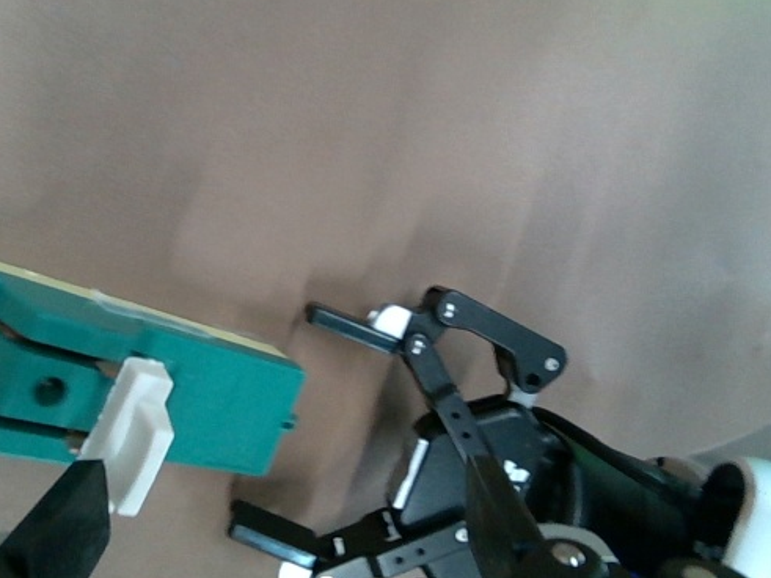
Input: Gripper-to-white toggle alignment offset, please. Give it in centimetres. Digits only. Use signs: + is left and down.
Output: [3.8, -1.3]
